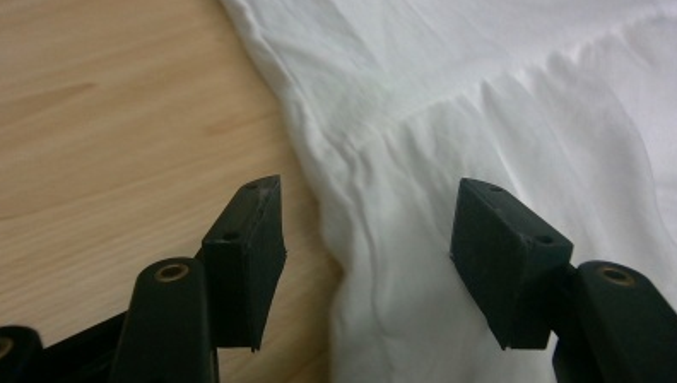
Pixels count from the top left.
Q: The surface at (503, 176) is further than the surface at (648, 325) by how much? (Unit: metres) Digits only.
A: 0.101
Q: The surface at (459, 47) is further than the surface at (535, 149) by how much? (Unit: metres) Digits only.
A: 0.033
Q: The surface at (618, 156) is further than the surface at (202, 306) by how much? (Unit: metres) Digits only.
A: 0.109
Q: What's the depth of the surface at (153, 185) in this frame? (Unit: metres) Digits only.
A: 0.150
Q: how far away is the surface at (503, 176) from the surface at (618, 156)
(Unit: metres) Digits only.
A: 0.059
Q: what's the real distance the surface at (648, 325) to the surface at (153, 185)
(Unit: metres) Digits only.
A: 0.157
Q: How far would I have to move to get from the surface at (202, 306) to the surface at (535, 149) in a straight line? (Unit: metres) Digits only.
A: 0.159
